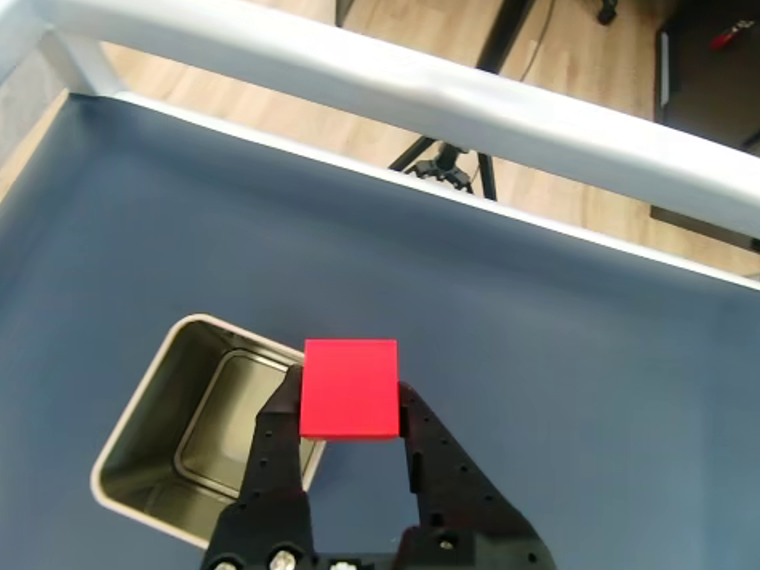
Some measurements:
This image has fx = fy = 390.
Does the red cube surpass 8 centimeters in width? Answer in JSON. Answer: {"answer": false}
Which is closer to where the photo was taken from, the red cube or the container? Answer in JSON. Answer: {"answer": "red cube"}
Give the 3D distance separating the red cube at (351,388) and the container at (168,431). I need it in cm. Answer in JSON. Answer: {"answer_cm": 13.7}
